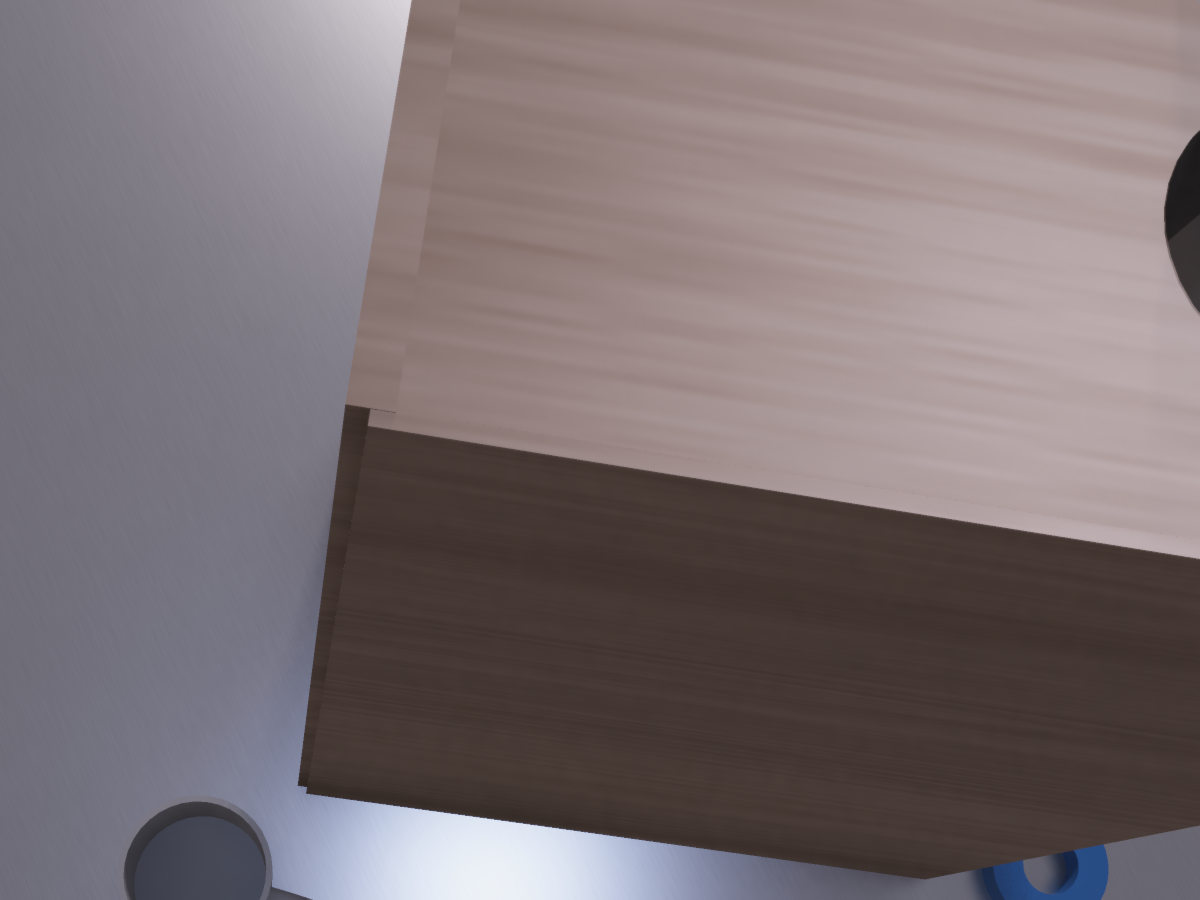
<question>For this image, determine the depth of the surface at column 170, row 811. Report lengths in meters.</question>
<answer>1.017</answer>
<question>Does the surface at column 157, row 326 appear closer to the camera than the surface at column 1114, row 115 in this picture?</question>
<answer>No.</answer>
<question>If I'm looking through this camera, how far away is the surface at column 629, row 126? Report lengths in meters.</question>
<answer>0.428</answer>
